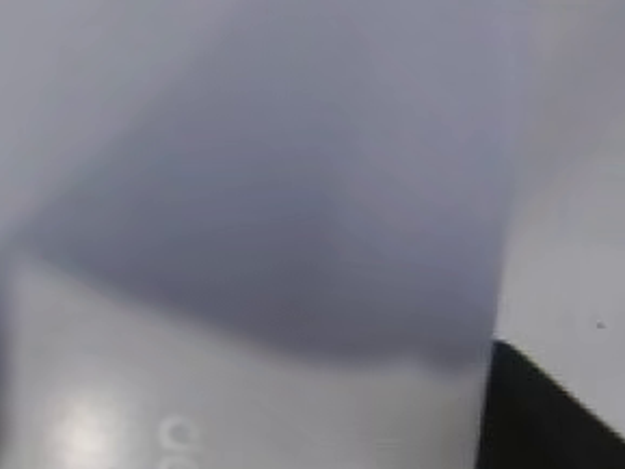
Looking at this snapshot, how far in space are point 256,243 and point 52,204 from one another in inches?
0.77

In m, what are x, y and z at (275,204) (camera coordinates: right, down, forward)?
(-0.003, -0.003, 0.100)

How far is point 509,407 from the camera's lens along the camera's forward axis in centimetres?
10.3

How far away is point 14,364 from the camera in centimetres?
10.3

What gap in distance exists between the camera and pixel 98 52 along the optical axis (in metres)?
0.094

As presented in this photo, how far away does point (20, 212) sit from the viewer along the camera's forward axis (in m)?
0.098

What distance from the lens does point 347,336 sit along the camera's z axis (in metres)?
0.106

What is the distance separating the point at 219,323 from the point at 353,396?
0.052ft

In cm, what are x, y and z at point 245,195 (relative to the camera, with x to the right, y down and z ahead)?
(-0.6, -0.4, 10.0)

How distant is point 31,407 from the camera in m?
0.105

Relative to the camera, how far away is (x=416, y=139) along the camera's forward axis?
0.329ft

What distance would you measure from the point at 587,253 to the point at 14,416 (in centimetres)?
14.3

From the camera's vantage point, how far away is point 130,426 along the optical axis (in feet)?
0.350

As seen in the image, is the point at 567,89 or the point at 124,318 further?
the point at 567,89

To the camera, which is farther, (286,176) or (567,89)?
(567,89)

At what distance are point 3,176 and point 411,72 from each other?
39 mm

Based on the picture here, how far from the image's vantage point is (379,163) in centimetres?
10.0

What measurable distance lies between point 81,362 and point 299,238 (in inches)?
0.98

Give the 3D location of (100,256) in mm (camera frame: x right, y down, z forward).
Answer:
(-20, 2, 100)
